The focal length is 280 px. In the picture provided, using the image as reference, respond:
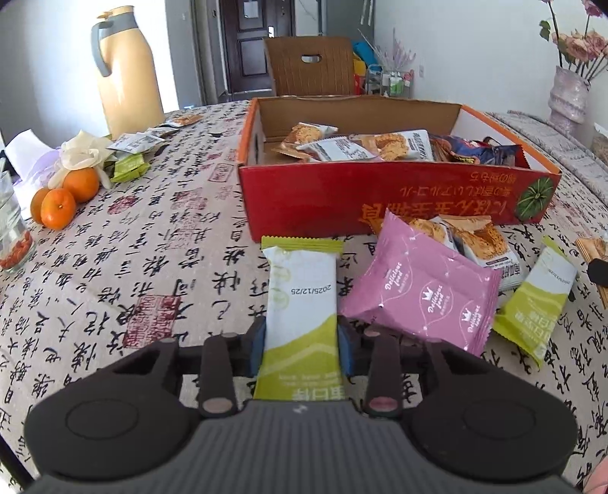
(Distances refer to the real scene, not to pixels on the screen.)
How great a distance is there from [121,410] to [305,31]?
15.794 feet

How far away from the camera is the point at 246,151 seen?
0.198 m

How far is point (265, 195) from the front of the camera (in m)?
0.193

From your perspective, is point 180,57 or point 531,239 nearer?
point 531,239

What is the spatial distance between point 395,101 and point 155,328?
1.301ft

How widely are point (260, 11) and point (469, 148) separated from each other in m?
4.666

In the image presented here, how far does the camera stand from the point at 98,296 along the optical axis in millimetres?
185

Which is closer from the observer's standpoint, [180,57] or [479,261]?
[479,261]

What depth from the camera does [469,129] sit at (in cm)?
34.4

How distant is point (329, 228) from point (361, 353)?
13.4cm

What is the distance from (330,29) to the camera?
2193mm

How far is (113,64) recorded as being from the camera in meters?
0.373

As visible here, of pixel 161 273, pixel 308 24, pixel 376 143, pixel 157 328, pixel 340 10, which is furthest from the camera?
pixel 308 24

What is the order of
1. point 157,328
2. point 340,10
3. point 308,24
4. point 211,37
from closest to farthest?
point 157,328, point 340,10, point 211,37, point 308,24

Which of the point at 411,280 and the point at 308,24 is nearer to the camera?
the point at 411,280

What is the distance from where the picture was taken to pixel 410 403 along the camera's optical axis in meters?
0.129

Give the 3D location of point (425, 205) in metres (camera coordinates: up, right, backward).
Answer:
(0.039, 0.099, -0.210)

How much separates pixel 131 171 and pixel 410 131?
0.363 metres

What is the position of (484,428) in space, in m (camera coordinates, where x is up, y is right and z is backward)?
(-0.038, 0.040, -0.043)

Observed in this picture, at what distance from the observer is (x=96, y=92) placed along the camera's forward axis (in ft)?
6.324

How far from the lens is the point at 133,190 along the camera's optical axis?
30.6 cm

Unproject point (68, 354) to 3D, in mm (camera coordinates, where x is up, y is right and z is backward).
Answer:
(-75, -172, -146)

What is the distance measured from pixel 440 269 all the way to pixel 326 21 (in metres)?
3.061
